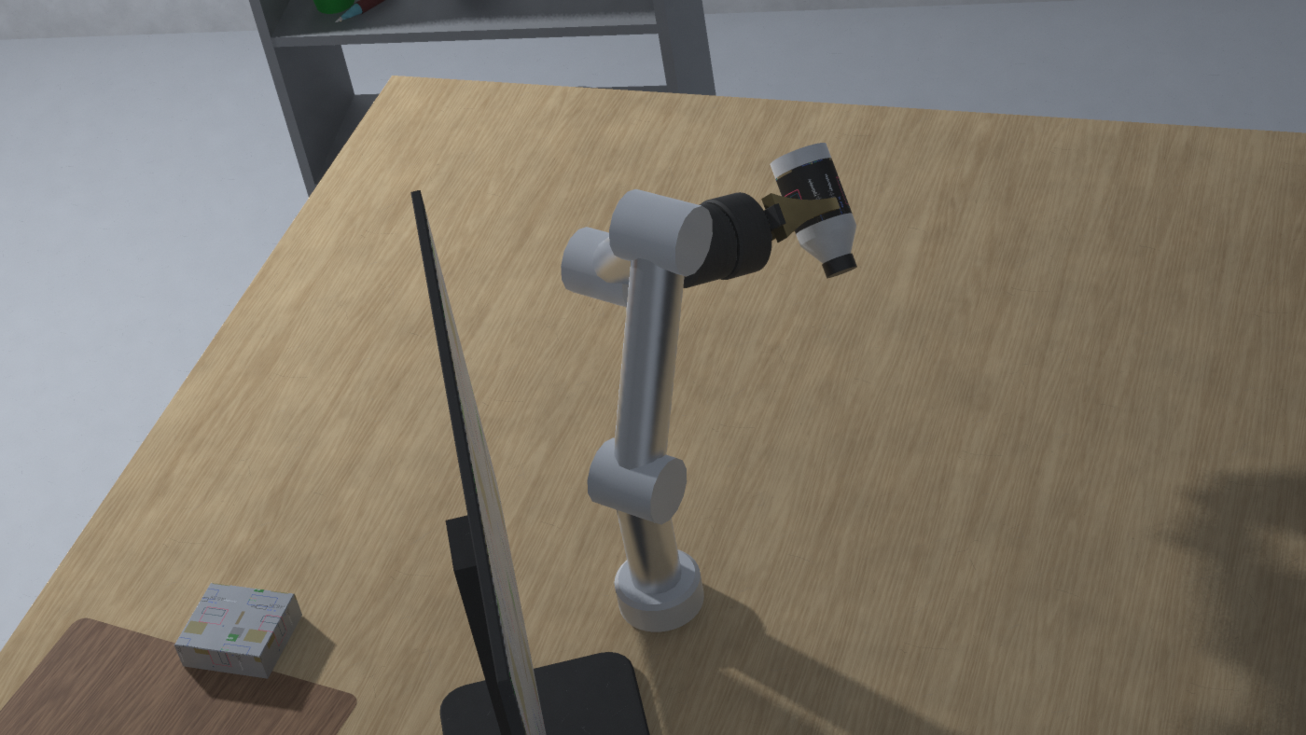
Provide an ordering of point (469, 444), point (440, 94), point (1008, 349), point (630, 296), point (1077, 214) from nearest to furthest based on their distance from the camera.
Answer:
point (469, 444) < point (630, 296) < point (1008, 349) < point (1077, 214) < point (440, 94)

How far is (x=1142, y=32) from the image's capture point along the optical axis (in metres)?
4.041

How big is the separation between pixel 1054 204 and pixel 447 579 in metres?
0.763

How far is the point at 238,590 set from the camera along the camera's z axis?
2.001m

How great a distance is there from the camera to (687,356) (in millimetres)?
2204

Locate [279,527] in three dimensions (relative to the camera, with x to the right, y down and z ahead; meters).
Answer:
(-0.355, 0.152, 2.101)

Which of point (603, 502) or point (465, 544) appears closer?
point (465, 544)

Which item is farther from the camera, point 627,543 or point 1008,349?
point 1008,349

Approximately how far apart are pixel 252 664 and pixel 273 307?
530 mm

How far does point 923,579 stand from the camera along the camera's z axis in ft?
6.344

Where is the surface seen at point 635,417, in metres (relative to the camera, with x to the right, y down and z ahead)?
(-0.014, 0.041, 1.817)

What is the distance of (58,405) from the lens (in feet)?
12.043

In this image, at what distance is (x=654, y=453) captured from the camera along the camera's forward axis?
1830mm

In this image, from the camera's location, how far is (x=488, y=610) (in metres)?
1.406

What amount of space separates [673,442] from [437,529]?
23.9 centimetres

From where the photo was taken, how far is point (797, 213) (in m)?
1.964

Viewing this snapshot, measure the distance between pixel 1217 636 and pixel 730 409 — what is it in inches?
20.73
